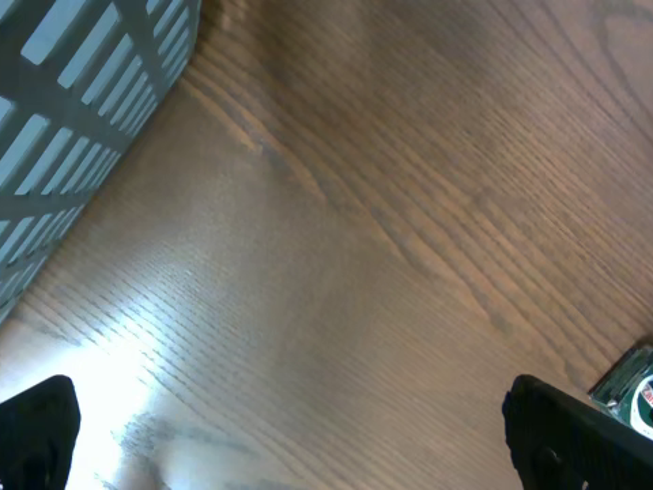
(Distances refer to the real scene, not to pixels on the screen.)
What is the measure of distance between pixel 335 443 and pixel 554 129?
0.298 m

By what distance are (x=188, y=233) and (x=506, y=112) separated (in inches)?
10.17

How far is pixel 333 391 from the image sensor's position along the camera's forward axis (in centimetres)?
33.5

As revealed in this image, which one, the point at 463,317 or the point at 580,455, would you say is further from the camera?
the point at 463,317

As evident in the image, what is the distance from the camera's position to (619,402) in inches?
14.74

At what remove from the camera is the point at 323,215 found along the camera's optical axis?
0.325 m

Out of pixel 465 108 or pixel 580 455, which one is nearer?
pixel 580 455

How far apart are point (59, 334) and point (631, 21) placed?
19.55 inches

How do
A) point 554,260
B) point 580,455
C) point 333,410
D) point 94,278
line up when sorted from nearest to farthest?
point 580,455 < point 94,278 < point 333,410 < point 554,260

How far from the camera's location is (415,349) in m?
0.348

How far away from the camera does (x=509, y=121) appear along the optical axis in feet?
1.160

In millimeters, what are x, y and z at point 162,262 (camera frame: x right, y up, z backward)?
(-115, -12, -302)

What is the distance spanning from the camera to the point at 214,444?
0.317 metres

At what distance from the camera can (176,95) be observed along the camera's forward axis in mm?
297

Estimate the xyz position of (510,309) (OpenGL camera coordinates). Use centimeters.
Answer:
(14.5, -5.1, -36.4)

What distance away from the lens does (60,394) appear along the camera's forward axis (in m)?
0.086

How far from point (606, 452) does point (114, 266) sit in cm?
29.5

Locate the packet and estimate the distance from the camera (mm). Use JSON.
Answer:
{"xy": [645, 392], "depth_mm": 375}
